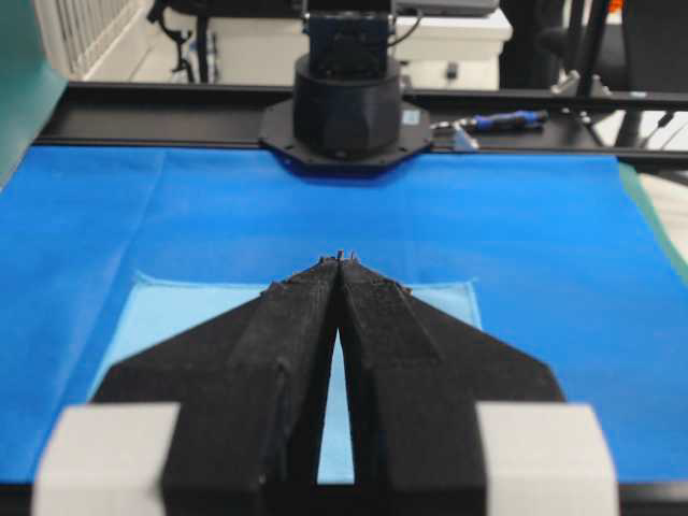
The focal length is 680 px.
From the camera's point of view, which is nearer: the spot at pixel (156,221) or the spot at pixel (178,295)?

spot at pixel (178,295)

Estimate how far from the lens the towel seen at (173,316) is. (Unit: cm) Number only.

54.5

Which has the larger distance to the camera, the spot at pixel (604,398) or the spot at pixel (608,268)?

spot at pixel (608,268)

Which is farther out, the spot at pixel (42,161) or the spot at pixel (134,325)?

spot at pixel (42,161)

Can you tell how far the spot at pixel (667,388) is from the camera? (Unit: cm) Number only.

49.0

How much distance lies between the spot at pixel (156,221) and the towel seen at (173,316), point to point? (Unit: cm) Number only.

15.7

